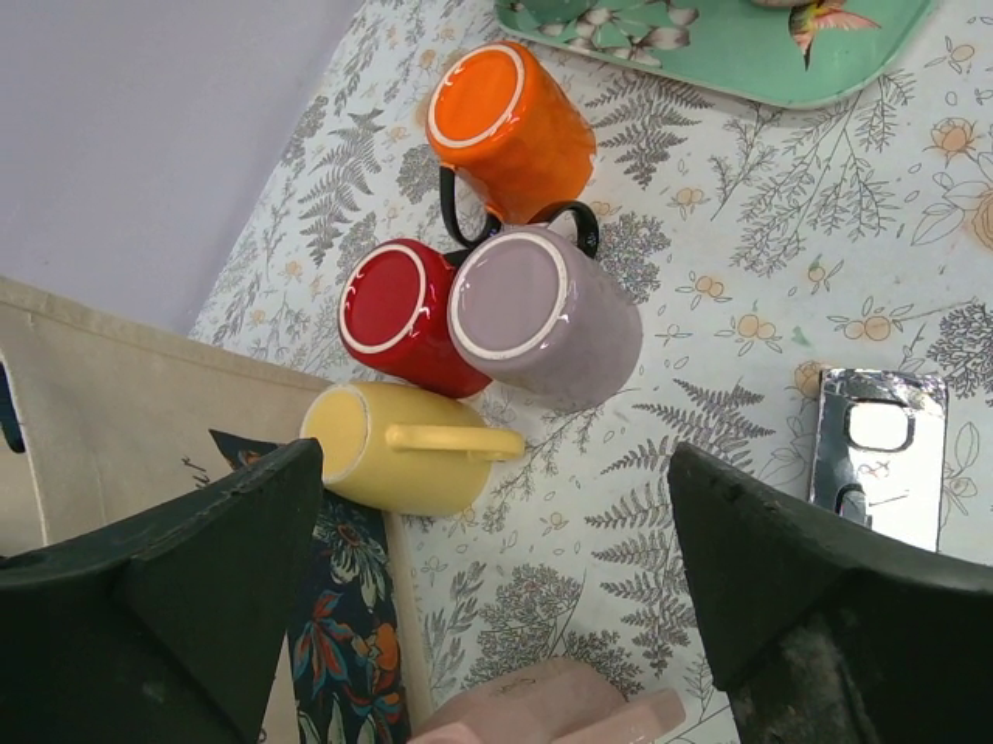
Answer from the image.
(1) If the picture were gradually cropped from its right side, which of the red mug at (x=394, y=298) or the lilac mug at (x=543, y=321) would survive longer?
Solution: the red mug
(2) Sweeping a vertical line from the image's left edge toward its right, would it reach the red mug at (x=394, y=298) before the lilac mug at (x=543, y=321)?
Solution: yes
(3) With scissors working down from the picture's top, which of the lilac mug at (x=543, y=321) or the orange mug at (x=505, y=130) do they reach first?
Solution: the orange mug
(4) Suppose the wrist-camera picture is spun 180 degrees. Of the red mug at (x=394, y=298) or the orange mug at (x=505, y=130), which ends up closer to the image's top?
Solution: the red mug
